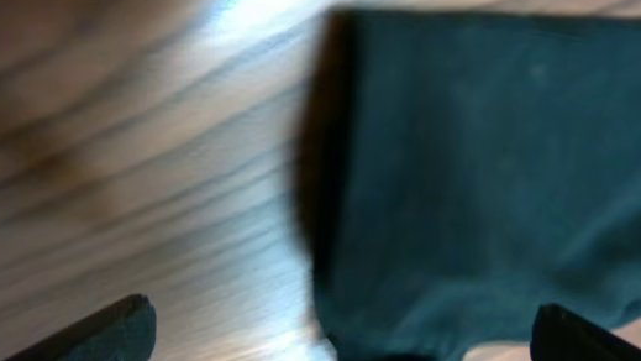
depth reading for the point at (269, 345): 6 inches.
depth to the point at (121, 147): 4 inches.
front-most of the point at (299, 270), the point at (334, 77): The point at (334, 77).
the point at (45, 263) depth value: 4 inches.
the point at (204, 45) camera depth: 4 inches.
